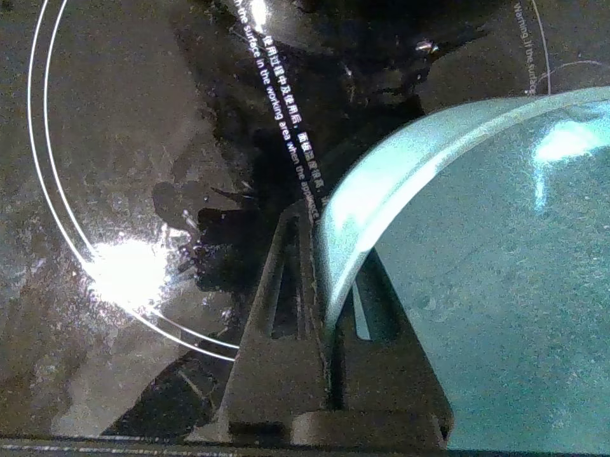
(1) Tell me how far into the scene the surface at (9, 38) sits, measured from the camera. Use a full sentence.
Solution: The z-distance from the camera to the surface at (9, 38) is 0.164 metres.
(2) Tell me the distance from the viewpoint to the surface at (516, 337). Use a full sentence.
Solution: The camera's distance to the surface at (516, 337) comes out to 0.166 metres.
(3) Guess how far the surface at (105, 94) is from the lens. Use a full sentence.
Solution: The surface at (105, 94) has a depth from the camera of 0.172 metres.
